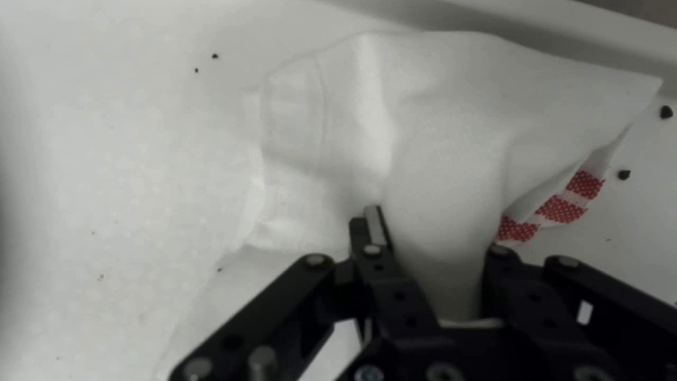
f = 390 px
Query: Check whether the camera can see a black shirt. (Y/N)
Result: N.
